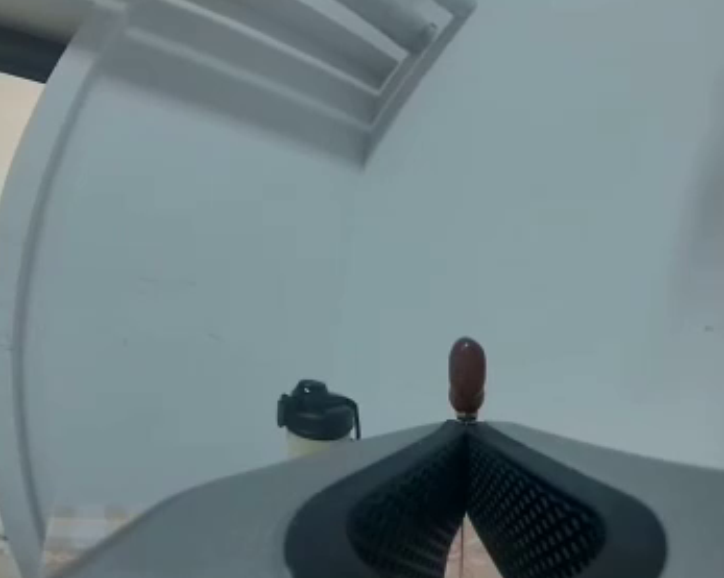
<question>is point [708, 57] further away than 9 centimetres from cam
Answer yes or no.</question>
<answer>Yes</answer>
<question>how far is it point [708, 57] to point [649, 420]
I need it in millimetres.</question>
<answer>Around 599 millimetres</answer>
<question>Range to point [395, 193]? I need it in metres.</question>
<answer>Around 0.938 metres</answer>
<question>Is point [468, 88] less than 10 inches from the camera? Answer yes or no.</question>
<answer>No</answer>
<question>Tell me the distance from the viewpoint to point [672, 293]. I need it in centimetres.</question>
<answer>Around 28.6 centimetres</answer>
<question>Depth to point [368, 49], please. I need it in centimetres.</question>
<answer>Around 108.0 centimetres</answer>
